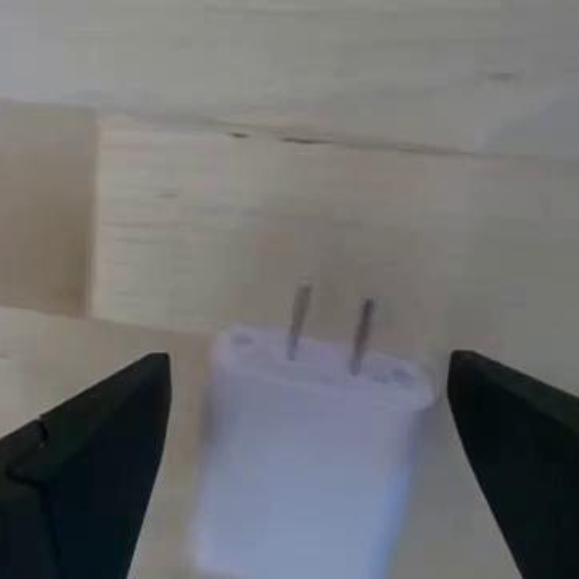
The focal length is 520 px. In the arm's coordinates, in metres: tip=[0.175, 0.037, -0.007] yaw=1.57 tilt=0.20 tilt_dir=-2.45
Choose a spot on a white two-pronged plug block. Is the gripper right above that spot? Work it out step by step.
White two-pronged plug block: pixel (307, 435)
Going straight down, the gripper lands at: (317, 376)
Gap right in the image: about -0.001 m
Gap up in the image: about -0.010 m
Image right, in the arm's axes = (cos(yaw), sin(yaw)) = (cos(1.57), sin(1.57)) = (0.001, 1.000)
Image up, in the arm's axes = (-sin(yaw), cos(yaw)) = (-1.000, 0.001)
Move = gap right * image right + gap up * image up = -0.001 * (0.001, 1.000) + (-0.010) * (-1.000, 0.001) = (0.010, -0.001) m
New position = tip + move = (0.175, 0.037) + (0.010, -0.001) = (0.185, 0.036) m
Length of the move = sqrt(0.010^2 + (-0.001)^2) = 0.010 m
Lined up (within 0.02 m)? 0.010 < 0.02, so yes
